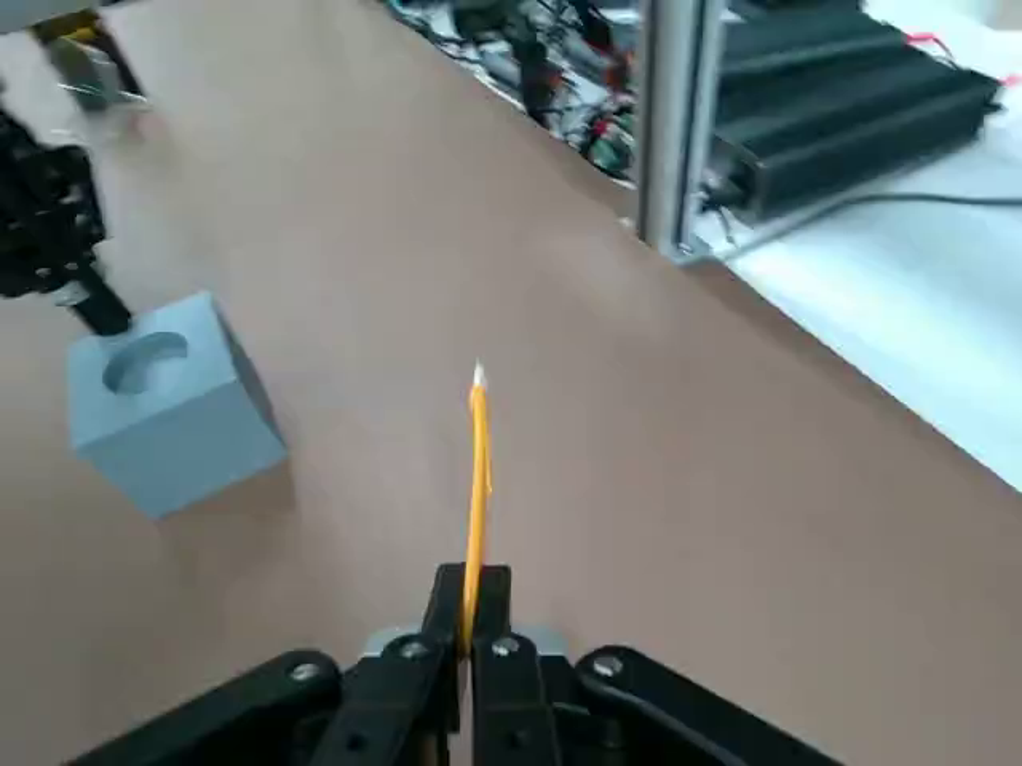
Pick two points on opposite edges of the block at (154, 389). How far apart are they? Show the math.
Actual size ~ 10.9 cm
Opposite edges: (128, 331), (204, 497)
Size in pixels = sqrt((204 - 128)**2 + (497 - 331)**2) = 183 px
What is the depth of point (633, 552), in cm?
33.1
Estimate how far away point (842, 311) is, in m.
0.436
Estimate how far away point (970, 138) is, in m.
0.571
